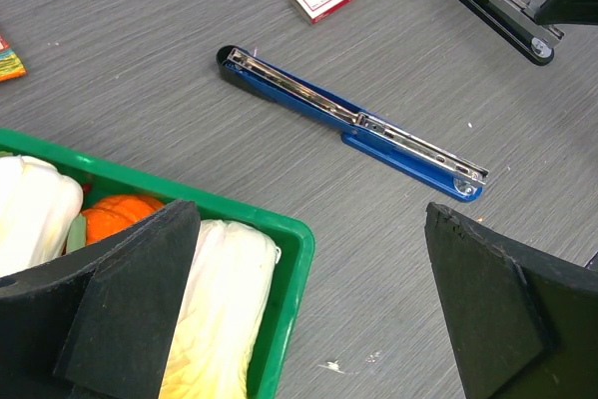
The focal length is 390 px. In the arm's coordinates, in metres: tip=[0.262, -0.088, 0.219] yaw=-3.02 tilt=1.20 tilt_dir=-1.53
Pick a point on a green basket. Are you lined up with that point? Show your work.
Green basket: at (290, 251)
Spot straight below the gripper: (273, 248)
Error right in the image ≈ 0.013 m
Error up in the image ≈ -0.002 m
Image right, in the arm's axes = (cos(yaw), sin(yaw)) = (cos(-3.02), sin(-3.02)) = (-0.993, -0.121)
Image up, in the arm's axes = (-sin(yaw), cos(yaw)) = (0.121, -0.993)
Move = error right · image right + error up · image up = 0.013 · (-0.993, -0.121) + (-0.002) · (0.121, -0.993) = (-0.013, 0.000) m
Goal = tip + move = (0.262, -0.088) + (-0.013, 0.000) = (0.249, -0.088) m
Distance to move = √((-0.013)² + 0.000²) = 0.013 m
Lined up (within 0.02 m)? 0.013 < 0.02, so yes
